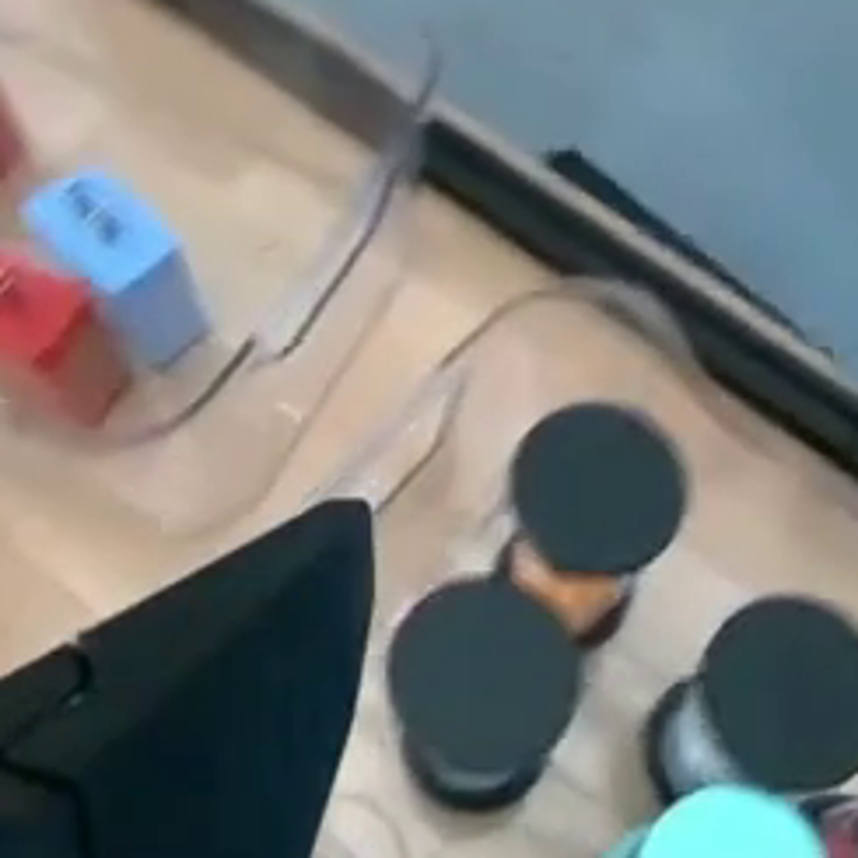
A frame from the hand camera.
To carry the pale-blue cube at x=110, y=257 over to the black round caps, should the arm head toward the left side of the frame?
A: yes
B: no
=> B
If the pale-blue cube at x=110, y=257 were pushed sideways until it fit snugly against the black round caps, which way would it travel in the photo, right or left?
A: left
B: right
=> B
